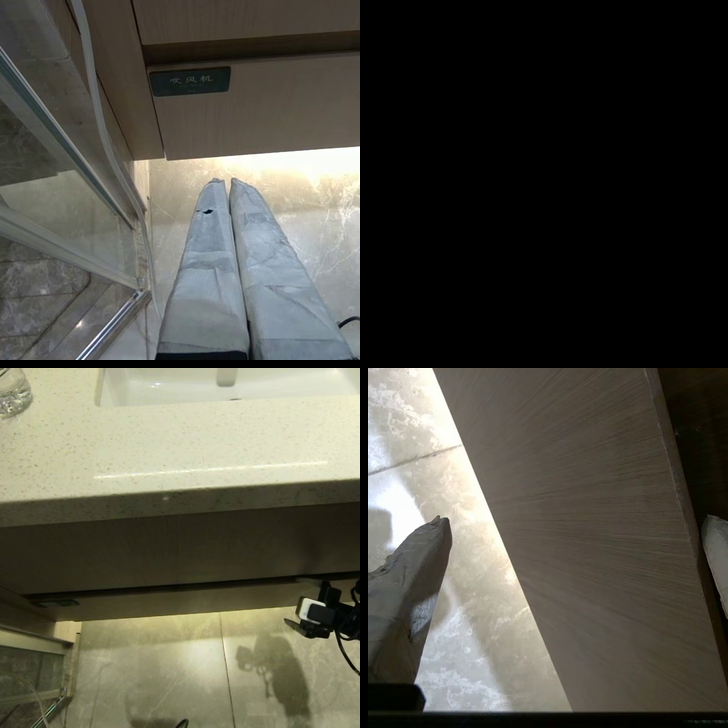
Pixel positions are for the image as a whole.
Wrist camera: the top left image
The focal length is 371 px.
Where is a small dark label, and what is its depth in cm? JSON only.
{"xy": [189, 81], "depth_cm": 47.1}
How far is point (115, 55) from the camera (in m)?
0.409
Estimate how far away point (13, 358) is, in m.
0.799
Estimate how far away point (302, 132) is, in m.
0.638
